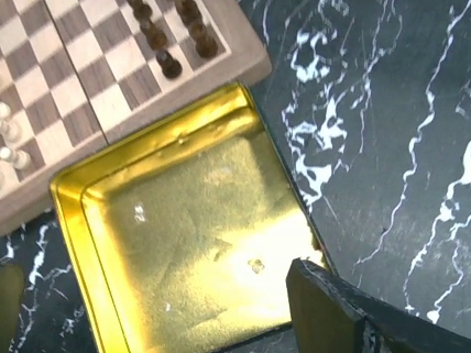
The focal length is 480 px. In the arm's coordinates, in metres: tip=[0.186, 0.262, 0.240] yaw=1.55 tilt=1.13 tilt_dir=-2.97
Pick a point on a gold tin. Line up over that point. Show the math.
Gold tin: at (183, 231)
Where the gripper would land: (274, 297)
Offset right in the image ≈ -0.069 m
Offset up in the image ≈ 0.054 m
Image right, in the arm's axes = (cos(yaw), sin(yaw)) = (cos(1.55), sin(1.55)) = (0.021, 1.000)
Image up, in the arm's axes = (-sin(yaw), cos(yaw)) = (-1.000, 0.021)
Move = offset right × image right + offset up × image up = -0.069 × (0.021, 1.000) + 0.054 × (-1.000, 0.021) = (-0.055, -0.068) m
Target = tip + move = (0.186, 0.262) + (-0.055, -0.068) = (0.131, 0.194) m
Length of the move = √((-0.055)² + (-0.068)²) = 0.087 m
Lined up to begin with (within 0.02 m)? 0.087 ≥ 0.02, so no
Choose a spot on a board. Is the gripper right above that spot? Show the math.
Board: at (73, 55)
Where the gripper would land: (274, 297)
Offset right in the image ≈ -0.157 m
Offset up in the image ≈ 0.211 m
Image right, in the arm's axes = (cos(yaw), sin(yaw)) = (cos(1.55), sin(1.55)) = (0.021, 1.000)
Image up, in the arm's axes = (-sin(yaw), cos(yaw)) = (-1.000, 0.021)
Move = offset right × image right + offset up × image up = -0.157 × (0.021, 1.000) + 0.211 × (-1.000, 0.021) = (-0.214, -0.153) m
Target = tip + move = (0.186, 0.262) + (-0.214, -0.153) = (-0.028, 0.109) m
Length of the move = √((-0.214)² + (-0.153)²) = 0.263 m
Lined up (within 0.02 m)? 0.263 ≥ 0.02, so no
